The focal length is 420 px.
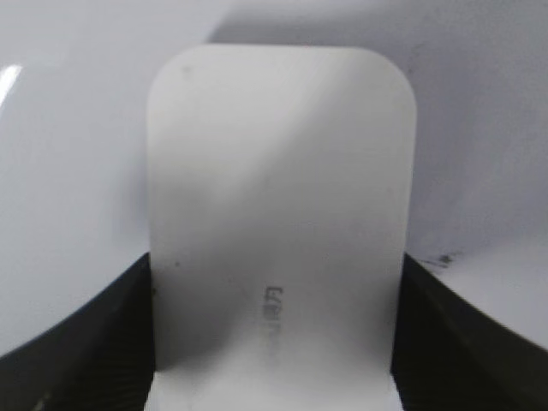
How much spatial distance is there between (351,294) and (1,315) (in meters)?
0.141

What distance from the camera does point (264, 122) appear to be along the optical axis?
9.0cm

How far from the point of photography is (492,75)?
0.126 metres

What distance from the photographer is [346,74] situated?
0.088m

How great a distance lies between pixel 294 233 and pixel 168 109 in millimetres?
39

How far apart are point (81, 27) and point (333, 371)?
12.3 cm

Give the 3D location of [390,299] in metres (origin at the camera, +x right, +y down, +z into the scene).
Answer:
(0.028, 0.027, 0.103)

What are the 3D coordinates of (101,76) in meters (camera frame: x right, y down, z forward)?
(-0.056, -0.036, 0.135)

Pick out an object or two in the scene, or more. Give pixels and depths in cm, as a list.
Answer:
- eraser (278, 223): 9.5 cm

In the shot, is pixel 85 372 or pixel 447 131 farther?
pixel 447 131

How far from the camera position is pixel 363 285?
0.098 meters

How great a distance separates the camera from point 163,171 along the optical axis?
0.093 m

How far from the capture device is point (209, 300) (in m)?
0.099

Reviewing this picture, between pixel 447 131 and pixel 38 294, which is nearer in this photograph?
pixel 447 131

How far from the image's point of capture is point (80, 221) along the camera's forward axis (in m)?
0.149

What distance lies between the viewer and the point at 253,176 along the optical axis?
0.093 m

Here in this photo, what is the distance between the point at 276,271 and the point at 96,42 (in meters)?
0.093

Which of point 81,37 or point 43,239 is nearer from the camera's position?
point 81,37
